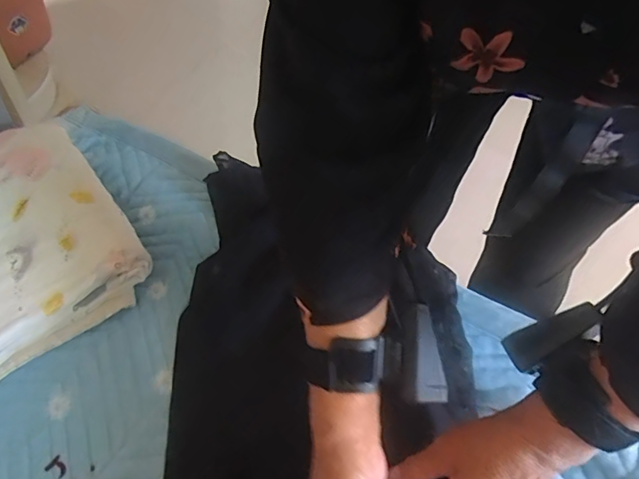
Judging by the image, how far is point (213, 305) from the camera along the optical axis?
48.3 centimetres

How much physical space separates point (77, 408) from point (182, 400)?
0.343 feet

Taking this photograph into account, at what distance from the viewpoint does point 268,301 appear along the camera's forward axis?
0.482 m

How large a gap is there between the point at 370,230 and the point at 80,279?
1.021 feet

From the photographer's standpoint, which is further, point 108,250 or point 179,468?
point 108,250

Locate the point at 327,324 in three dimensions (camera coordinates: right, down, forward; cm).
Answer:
(0.4, 5.6, 31.8)

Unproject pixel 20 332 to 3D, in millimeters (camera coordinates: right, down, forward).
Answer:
(-292, 91, 425)

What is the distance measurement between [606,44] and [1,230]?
21.05 inches

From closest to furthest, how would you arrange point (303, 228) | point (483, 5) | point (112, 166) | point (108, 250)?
point (483, 5) < point (303, 228) < point (108, 250) < point (112, 166)

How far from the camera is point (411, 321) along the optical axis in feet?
1.121

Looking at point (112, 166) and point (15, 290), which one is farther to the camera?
point (112, 166)

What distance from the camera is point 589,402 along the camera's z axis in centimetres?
32.1

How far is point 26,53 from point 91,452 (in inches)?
52.06

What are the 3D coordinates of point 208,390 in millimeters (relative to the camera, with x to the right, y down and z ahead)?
(-111, 147, 453)

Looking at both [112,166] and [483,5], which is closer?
[483,5]

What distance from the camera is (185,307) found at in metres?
0.497

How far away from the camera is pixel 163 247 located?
0.529 m

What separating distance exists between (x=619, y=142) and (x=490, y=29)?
30.0cm

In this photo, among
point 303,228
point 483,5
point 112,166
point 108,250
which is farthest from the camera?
point 112,166

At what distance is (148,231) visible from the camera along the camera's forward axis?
0.537 meters

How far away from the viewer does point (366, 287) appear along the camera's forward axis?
322 mm

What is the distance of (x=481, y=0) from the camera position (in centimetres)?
22.2

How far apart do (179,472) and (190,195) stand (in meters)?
0.295
